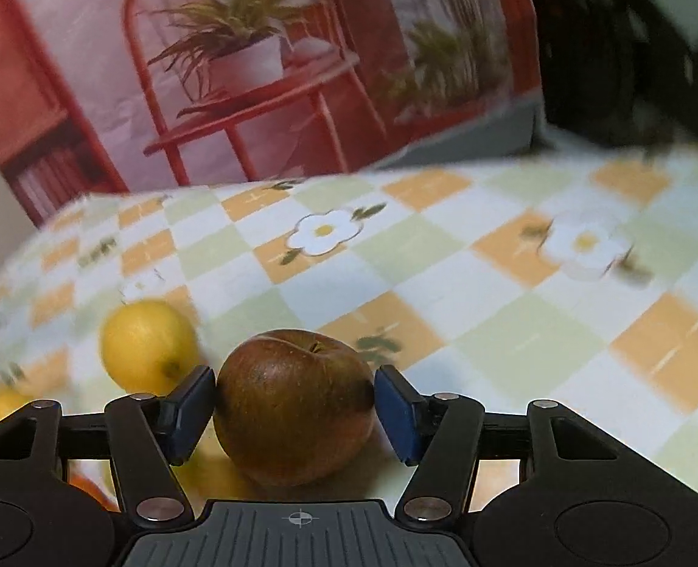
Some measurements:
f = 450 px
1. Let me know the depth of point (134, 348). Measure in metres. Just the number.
0.211
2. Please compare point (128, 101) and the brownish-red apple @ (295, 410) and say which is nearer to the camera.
brownish-red apple @ (295, 410)
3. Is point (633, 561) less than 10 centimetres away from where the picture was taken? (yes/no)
yes
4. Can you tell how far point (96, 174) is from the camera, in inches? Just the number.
29.6
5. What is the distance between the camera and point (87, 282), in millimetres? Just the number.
378
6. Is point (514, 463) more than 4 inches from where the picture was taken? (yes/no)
yes
